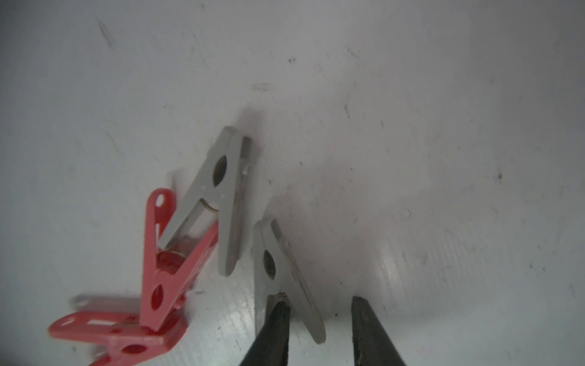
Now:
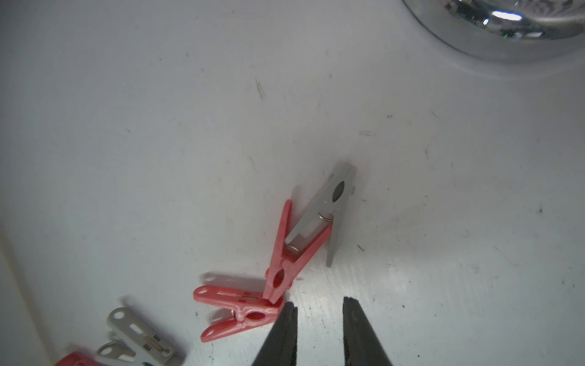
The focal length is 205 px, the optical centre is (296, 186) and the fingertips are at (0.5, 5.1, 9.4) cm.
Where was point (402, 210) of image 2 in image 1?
[321, 189]
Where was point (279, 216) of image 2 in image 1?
[144, 212]
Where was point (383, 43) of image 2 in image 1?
out of view
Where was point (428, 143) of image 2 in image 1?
[347, 96]
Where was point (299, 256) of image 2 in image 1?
[181, 265]
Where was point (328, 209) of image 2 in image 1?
[210, 196]
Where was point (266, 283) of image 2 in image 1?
[142, 305]
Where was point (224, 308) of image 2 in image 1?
[92, 343]
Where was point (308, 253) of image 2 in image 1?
[191, 260]
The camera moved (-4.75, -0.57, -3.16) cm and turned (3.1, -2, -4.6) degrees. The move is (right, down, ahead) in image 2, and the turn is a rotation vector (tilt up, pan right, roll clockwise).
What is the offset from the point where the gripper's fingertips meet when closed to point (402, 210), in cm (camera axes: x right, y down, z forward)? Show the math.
Match in image 1: (321, 189)
Lens distortion: small
Corrected for the turn = (321, 189) rotated by (-3.1, 2, 4.6) degrees = (328, 202)
Parallax in x = 328 − 402 = -74 px
Pixels from centre = 328 − 296 = 32 px
Depth = (focal length × move right − pixels from centre × move ahead) ÷ parallax = (205 × (-4.75) − 32 × (-3.16)) ÷ (-74) = (-973.75 − (-101.12)) ÷ (-74) = -872.63 ÷ (-74) = 11.8 cm
Right of the camera = (x − centre x) × depth ÷ focal length = (402 − 296) × 11.8 ÷ 205 = 6.1 cm
Down from the camera = (y − centre y) × depth ÷ focal length = (210 − 186) × 11.8 ÷ 205 = 1.4 cm
From the fingertips = (right, down, depth) − fingertips = (6.1, 1.4, 11.8) − (0.5, 5.1, 9.4) = (5.6, -3.7, 2.4) cm
If I closed now, would that point be between the fingertips? no
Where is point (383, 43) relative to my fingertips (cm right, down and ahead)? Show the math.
Match in image 1: out of view, so can't triangulate
Depth ≈ 11.3 cm
Right of the camera ≈ 4.7 cm
Down from the camera ≈ -7.4 cm
From the fingertips = (right, down, depth) − fingertips = (4.7, -7.4, 11.3) − (0.5, 5.1, 9.4) = (4.2, -12.5, 1.9) cm
If I closed now, would that point be between the fingertips? no
